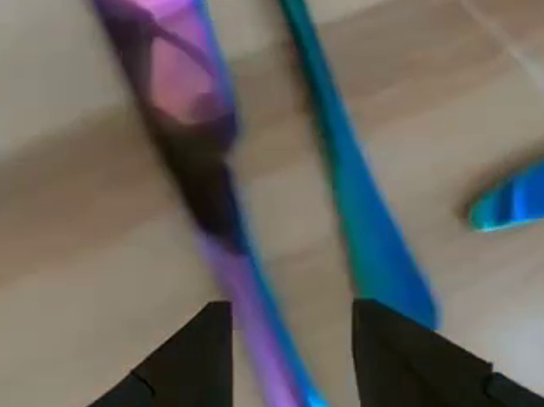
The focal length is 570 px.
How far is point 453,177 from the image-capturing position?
0.146 metres

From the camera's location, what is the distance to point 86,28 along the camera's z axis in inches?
4.35

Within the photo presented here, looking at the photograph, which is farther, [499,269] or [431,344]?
[499,269]

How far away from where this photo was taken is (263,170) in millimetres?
130

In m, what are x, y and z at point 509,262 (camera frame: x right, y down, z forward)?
(0.066, 0.017, 0.160)

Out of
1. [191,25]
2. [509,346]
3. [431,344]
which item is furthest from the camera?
[509,346]

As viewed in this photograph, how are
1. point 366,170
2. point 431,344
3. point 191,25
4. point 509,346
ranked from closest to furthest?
point 431,344, point 191,25, point 366,170, point 509,346

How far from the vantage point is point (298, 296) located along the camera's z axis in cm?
14.2

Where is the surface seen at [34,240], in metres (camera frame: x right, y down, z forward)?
(-0.051, 0.008, 0.119)

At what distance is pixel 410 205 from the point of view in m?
0.145

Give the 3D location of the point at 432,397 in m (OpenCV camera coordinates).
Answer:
(0.020, 0.025, 0.071)

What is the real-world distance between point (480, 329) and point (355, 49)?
0.289 ft

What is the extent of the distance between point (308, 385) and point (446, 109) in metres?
0.079

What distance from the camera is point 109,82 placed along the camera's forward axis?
0.115 metres

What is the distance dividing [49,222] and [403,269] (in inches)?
3.42

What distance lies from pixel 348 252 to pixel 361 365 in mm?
48

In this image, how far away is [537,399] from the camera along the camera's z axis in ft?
0.223

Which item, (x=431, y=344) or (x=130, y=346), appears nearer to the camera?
(x=431, y=344)

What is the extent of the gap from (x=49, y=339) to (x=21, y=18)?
0.069m

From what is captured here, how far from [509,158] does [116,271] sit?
0.337 feet

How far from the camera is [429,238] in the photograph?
5.87 inches

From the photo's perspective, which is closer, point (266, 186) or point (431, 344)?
point (431, 344)

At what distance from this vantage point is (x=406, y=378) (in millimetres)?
79
